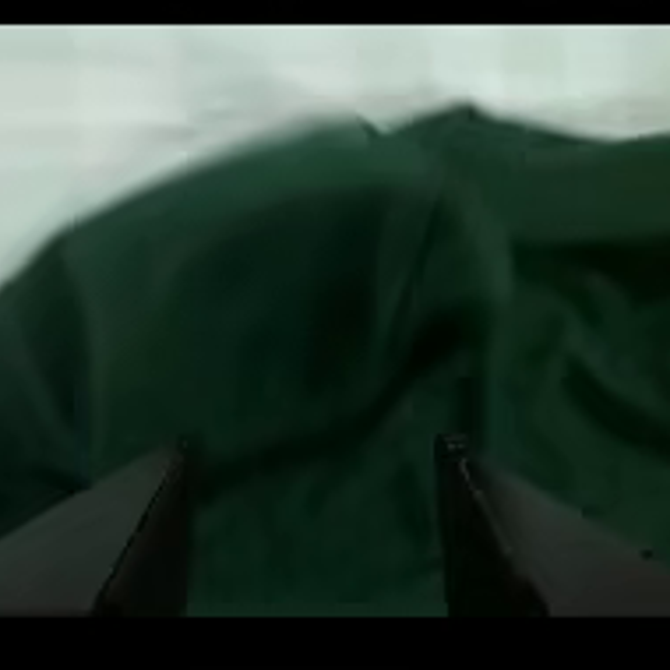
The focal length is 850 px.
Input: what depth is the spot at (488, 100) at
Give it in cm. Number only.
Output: 38.3
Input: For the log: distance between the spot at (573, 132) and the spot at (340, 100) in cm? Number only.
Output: 12.6
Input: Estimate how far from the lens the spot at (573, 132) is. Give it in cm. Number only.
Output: 40.7
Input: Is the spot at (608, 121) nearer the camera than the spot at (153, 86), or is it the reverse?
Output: spot at (153, 86)
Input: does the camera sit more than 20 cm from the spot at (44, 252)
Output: Yes.
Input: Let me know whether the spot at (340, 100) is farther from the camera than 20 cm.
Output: Yes.
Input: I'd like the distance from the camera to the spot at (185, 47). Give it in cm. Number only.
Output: 31.9
